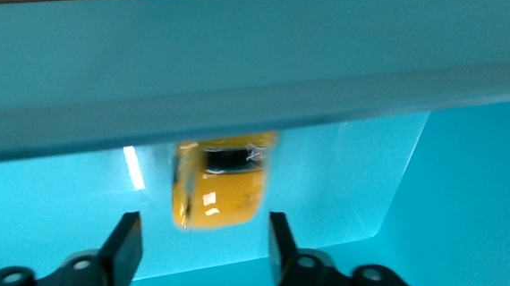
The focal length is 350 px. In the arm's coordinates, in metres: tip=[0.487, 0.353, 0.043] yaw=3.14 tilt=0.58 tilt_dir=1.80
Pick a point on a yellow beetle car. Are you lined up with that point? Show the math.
Yellow beetle car: at (216, 182)
Spot straight below the gripper: (201, 205)
Error right in the image ≈ 0.008 m
Error up in the image ≈ 0.014 m
Image right, in the arm's axes = (cos(yaw), sin(yaw)) = (cos(3.14), sin(3.14)) = (-1.000, 0.002)
Image up, in the arm's axes = (-sin(yaw), cos(yaw)) = (-0.002, -1.000)
Move = error right * image right + error up * image up = 0.008 * (-1.000, 0.002) + 0.014 * (-0.002, -1.000) = (-0.008, -0.014) m
Target = tip + move = (0.487, 0.353) + (-0.008, -0.014) = (0.479, 0.339) m
Distance to move = sqrt((-0.008)^2 + (-0.014)^2) = 0.016 m
Lined up (within 0.02 m)? 0.016 < 0.02, so yes
